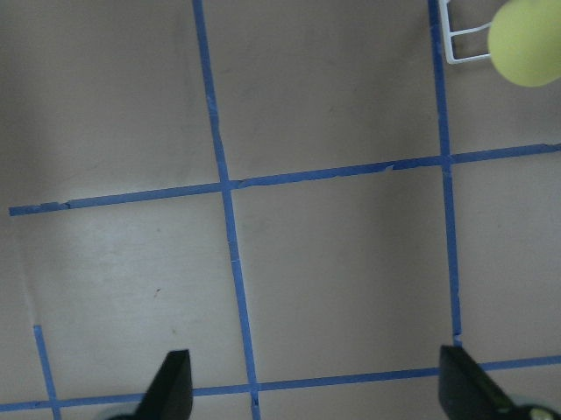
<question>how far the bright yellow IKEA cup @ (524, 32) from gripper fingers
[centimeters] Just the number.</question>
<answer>30.0</answer>
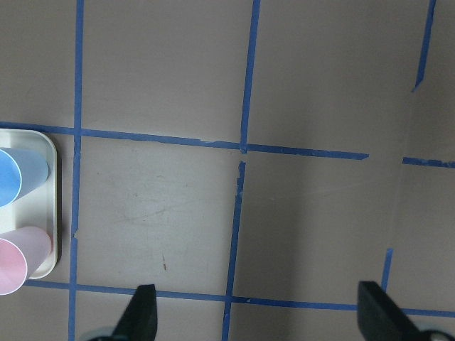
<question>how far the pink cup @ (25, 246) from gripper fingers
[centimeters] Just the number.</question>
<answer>38.9</answer>
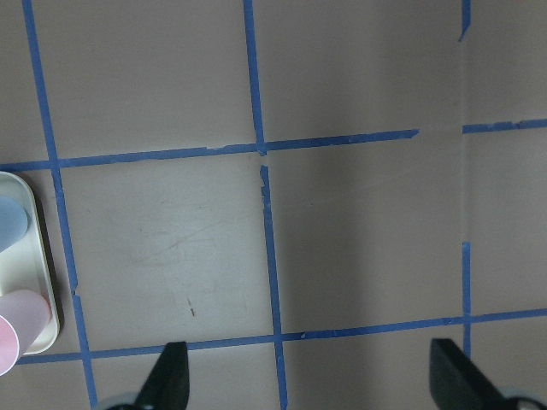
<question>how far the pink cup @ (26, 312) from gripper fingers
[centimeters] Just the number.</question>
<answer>40.0</answer>
